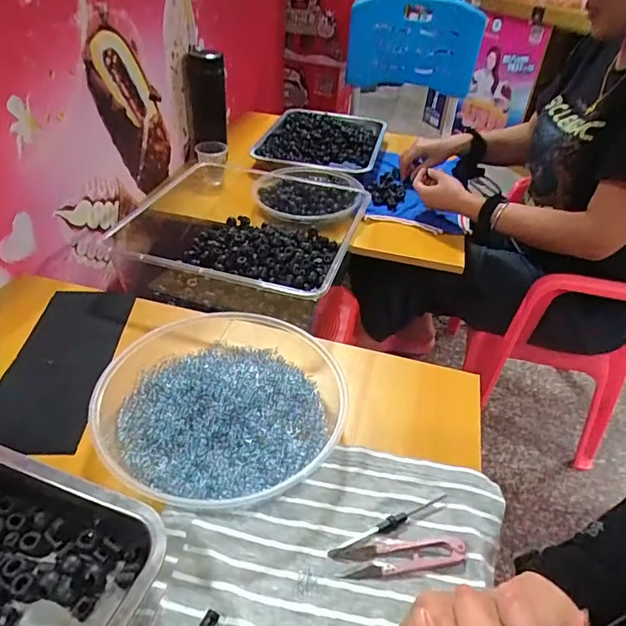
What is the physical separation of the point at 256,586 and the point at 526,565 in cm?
19.2

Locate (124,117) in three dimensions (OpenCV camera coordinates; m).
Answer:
(-0.316, -0.328, 0.805)

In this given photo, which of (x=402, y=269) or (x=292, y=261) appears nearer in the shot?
(x=292, y=261)

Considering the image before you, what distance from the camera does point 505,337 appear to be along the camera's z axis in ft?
3.014

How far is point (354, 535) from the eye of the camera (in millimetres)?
390

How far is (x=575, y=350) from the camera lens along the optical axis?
3.019 ft

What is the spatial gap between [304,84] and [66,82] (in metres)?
1.118

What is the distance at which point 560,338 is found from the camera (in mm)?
903

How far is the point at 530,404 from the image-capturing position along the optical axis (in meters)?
1.265

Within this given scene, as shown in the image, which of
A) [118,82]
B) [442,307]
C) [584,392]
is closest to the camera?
[118,82]

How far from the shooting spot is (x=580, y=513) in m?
1.013

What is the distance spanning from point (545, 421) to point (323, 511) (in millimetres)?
1017

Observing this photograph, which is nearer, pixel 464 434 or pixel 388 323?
pixel 464 434

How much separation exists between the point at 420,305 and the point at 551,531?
0.535 meters

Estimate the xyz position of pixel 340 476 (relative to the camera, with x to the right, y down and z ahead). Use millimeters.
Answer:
(24, 146, 430)

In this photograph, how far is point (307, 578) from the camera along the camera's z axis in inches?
14.21

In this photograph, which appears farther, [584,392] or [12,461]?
[584,392]

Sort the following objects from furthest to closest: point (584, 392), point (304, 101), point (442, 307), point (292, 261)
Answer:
1. point (304, 101)
2. point (584, 392)
3. point (442, 307)
4. point (292, 261)

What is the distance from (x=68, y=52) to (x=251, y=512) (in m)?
0.642

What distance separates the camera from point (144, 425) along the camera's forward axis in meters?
0.442

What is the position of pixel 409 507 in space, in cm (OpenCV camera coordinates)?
(8.3, 16.7, 41.1)

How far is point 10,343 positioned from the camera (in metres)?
0.527

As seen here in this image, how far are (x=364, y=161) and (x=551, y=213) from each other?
0.499 meters
